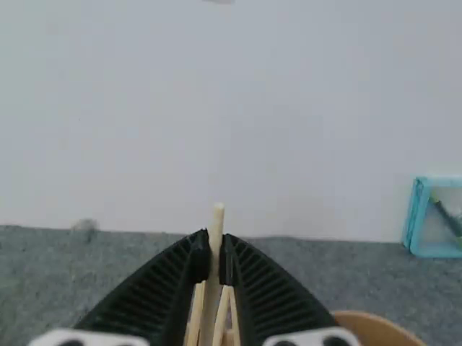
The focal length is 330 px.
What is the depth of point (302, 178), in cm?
47.9
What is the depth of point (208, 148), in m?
0.459
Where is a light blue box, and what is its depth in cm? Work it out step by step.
Position in the image: (437, 217)
Endpoints: (432, 177), (432, 257)
Apparent size = 257 - 177 = 80 px
Real size: about 12.3 cm
Distance from the camera = focal length * real size / apparent size = 330 * 12.3 / 80 = 50.7 cm
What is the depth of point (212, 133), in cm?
44.8
